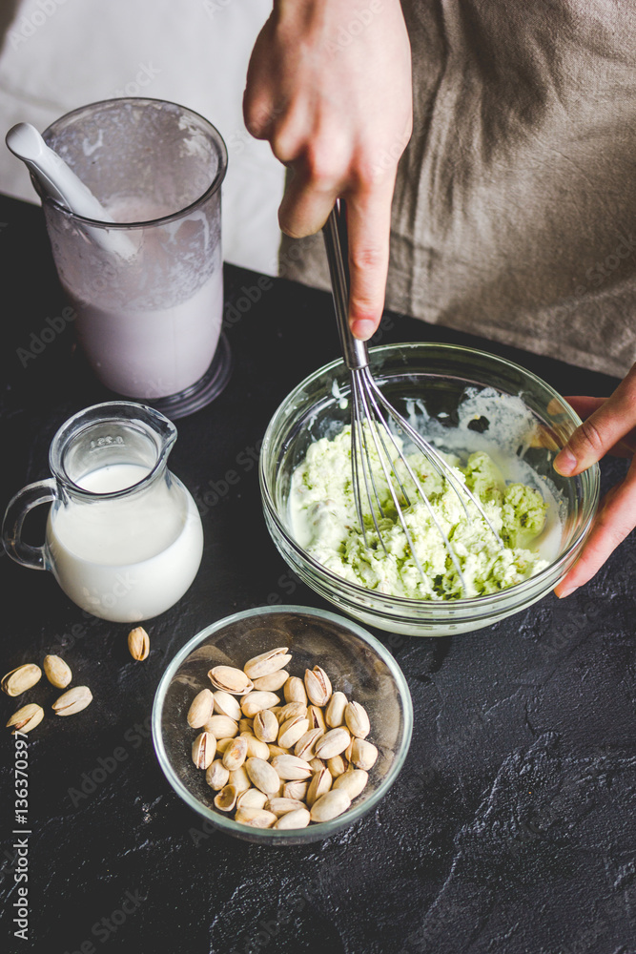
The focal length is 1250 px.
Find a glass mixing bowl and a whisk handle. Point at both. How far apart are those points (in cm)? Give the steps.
Glass mixing bowl: at (442, 409), depth ≈ 70.2 cm
Whisk handle: at (341, 285), depth ≈ 56.5 cm
Gap across the image ≈ 7.7 cm
Depth gap = 70.2 − 56.5 = 13.7 cm
Straight-line distance = √(gap across the image² + depth gap²) = √(7.7² + 13.7²) = 15.7 cm
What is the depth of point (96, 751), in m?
0.607
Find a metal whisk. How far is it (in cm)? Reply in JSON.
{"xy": [379, 418], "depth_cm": 62.0}
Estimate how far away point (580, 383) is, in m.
0.751
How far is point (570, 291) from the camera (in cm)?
73.4
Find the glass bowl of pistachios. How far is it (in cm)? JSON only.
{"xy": [282, 724], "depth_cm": 60.2}
